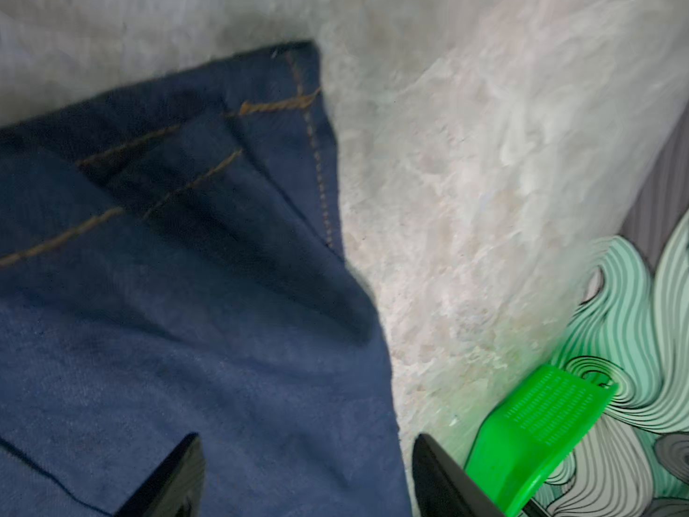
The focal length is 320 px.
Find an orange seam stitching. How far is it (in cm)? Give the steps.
Position in the image: (225, 163)
Opposite edges: (144, 214), (241, 151)
Size in the image = √((241 − 144)² + (214 − 151)²) = 116 px
True size ≈ 3.6 cm
Distance from the camera = focal length × true size ÷ size in the image = 320 × 3.6 ÷ 116 = 9.9 cm
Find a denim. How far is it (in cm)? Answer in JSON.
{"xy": [125, 196], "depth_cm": 9.3}
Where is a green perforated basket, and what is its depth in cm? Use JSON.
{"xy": [534, 428], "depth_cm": 49.2}
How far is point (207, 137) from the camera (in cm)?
9.7
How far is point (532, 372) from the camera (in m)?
0.577
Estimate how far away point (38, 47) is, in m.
0.073
